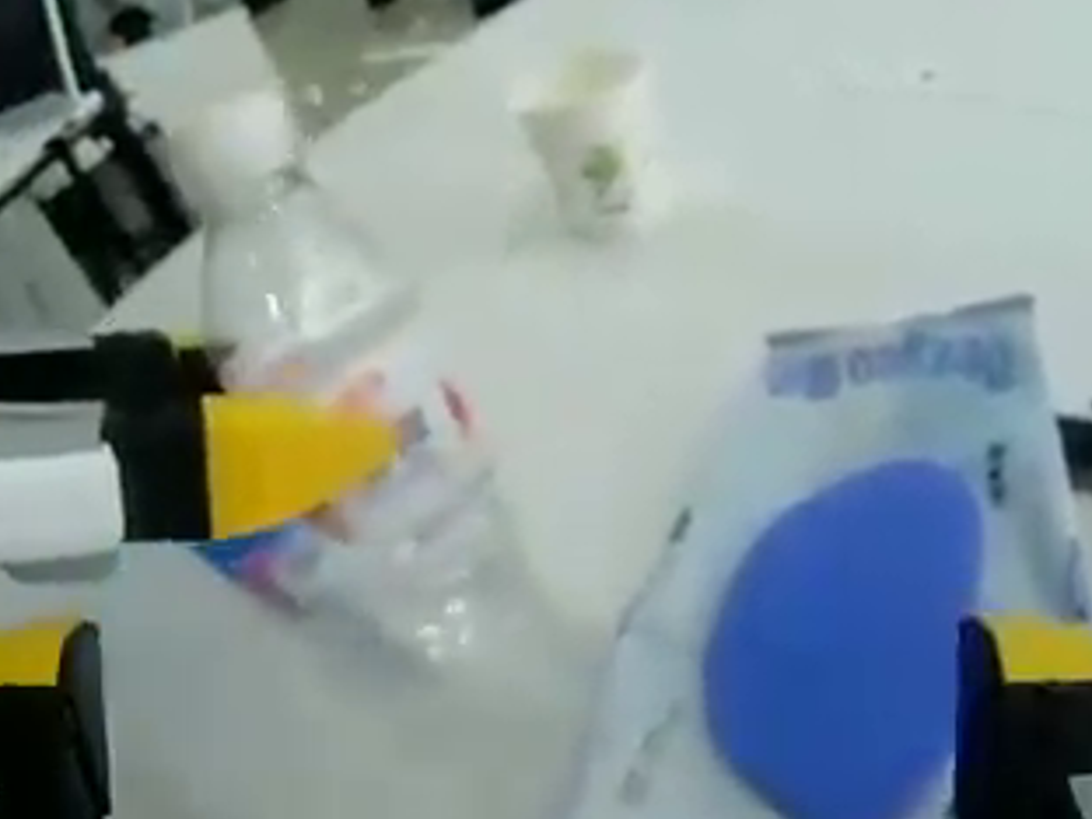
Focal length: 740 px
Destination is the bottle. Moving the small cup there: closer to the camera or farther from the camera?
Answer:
closer
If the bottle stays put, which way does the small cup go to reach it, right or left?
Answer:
left
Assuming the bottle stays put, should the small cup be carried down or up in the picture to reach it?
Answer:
down
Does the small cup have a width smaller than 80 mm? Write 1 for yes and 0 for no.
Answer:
1
